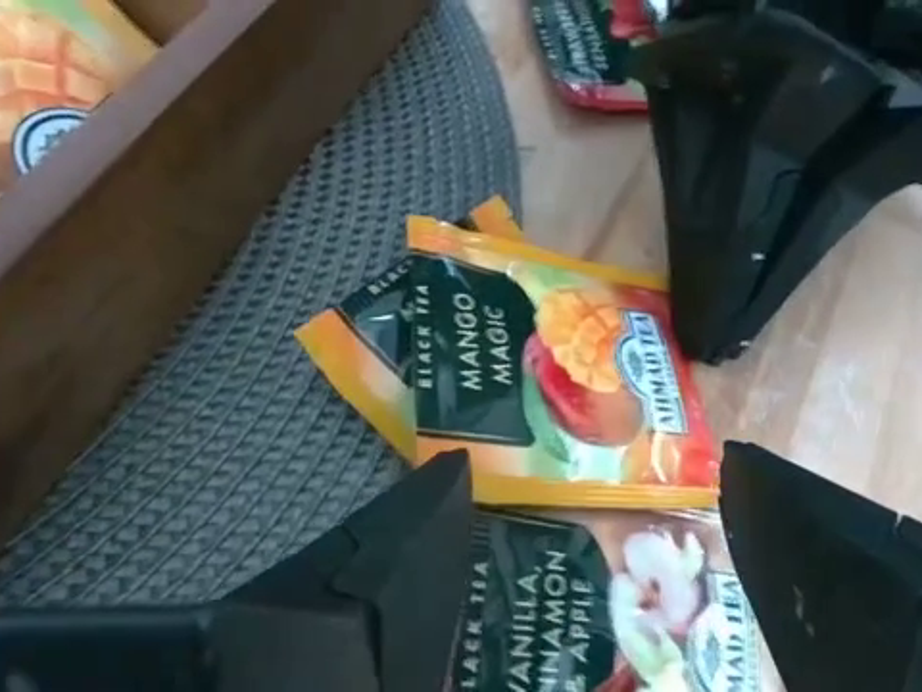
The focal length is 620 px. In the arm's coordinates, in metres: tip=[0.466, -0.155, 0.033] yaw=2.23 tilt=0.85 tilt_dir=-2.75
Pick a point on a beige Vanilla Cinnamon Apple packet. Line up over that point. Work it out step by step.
Beige Vanilla Cinnamon Apple packet: at (586, 606)
Spot straight below the gripper: (545, 494)
Offset right in the image: about 0.009 m
Offset up in the image: about -0.022 m
Image right, in the arm's axes = (cos(yaw), sin(yaw)) = (cos(2.23), sin(2.23)) = (-0.612, 0.790)
Image up, in the arm's axes = (-sin(yaw), cos(yaw)) = (-0.790, -0.612)
Move = offset right * image right + offset up * image up = 0.009 * (-0.612, 0.790) + (-0.022) * (-0.790, -0.612) = (0.012, 0.021) m
New position = tip + move = (0.466, -0.155) + (0.012, 0.021) = (0.478, -0.134) m
Distance to move = sqrt(0.012^2 + 0.021^2) = 0.024 m
Lined up before moving (within 0.02 m)? 0.024 >= 0.02, so no
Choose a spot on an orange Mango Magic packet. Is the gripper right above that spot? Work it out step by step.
Orange Mango Magic packet: at (525, 368)
Spot straight below the gripper: (545, 494)
Offset right in the image: about -0.005 m
Offset up in the image: about 0.029 m
Image right, in the arm's axes = (cos(yaw), sin(yaw)) = (cos(2.23), sin(2.23)) = (-0.612, 0.790)
Image up, in the arm's axes = (-sin(yaw), cos(yaw)) = (-0.790, -0.612)
Move = offset right * image right + offset up * image up = -0.005 * (-0.612, 0.790) + 0.029 * (-0.790, -0.612) = (-0.020, -0.022) m
New position = tip + move = (0.466, -0.155) + (-0.020, -0.022) = (0.446, -0.177) m
Distance to move = sqrt((-0.020)^2 + (-0.022)^2) = 0.030 m
Lined up (within 0.02 m)? 0.030 >= 0.02, so no
